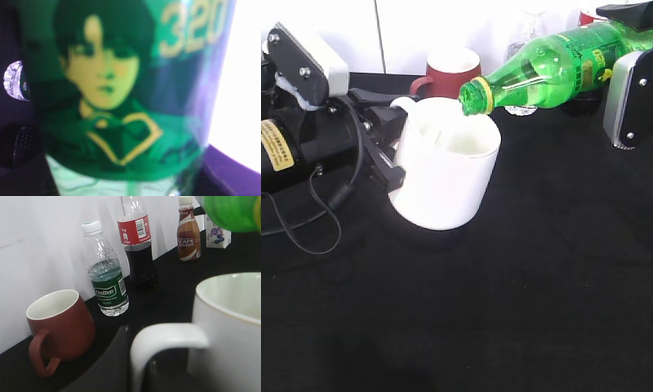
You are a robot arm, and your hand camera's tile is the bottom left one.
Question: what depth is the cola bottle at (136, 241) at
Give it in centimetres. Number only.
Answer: 35.4

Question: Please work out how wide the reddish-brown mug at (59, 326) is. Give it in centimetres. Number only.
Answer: 8.4

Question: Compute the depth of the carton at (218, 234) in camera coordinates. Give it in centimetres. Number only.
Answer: 50.2

